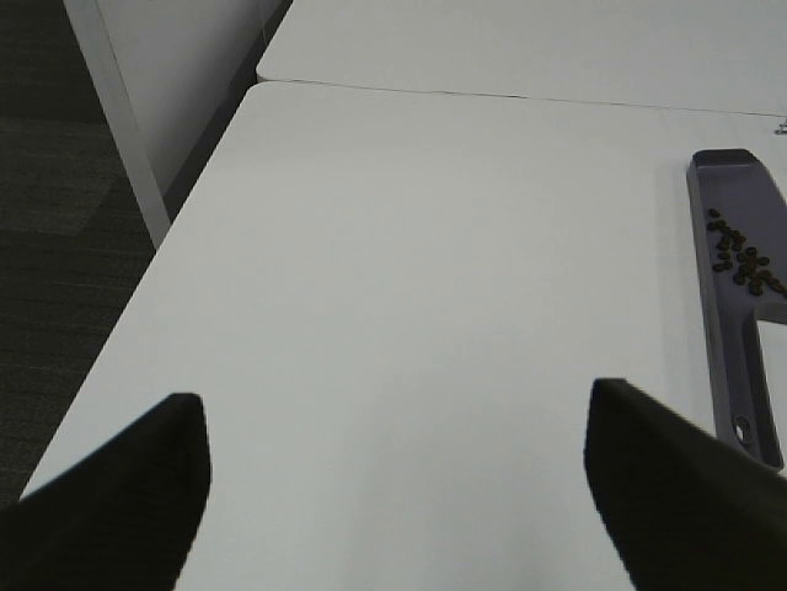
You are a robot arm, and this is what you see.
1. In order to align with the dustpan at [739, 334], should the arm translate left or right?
For the dustpan at [739, 334], it's right.
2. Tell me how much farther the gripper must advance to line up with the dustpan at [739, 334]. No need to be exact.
Approximately 29 centimeters.
